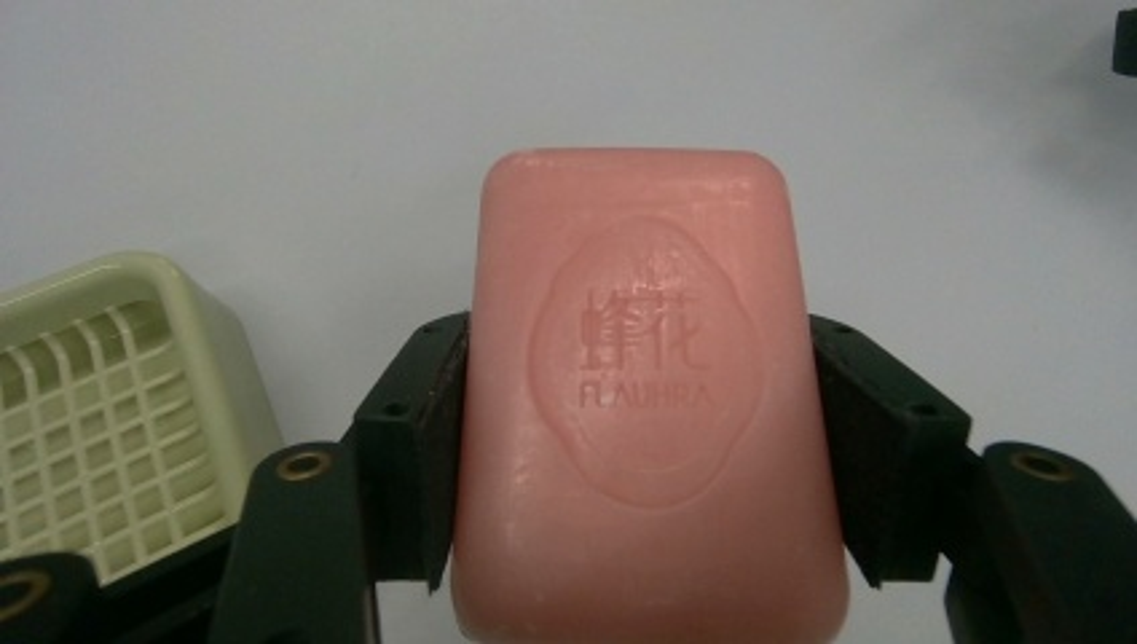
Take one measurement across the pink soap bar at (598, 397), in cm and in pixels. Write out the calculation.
Actual size ≈ 4.8 cm
Opposite edges: (467, 397), (816, 397)
Size in pixels = 816 - 467 = 349 px
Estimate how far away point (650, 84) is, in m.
0.25
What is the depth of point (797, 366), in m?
0.08
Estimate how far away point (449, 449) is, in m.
0.08
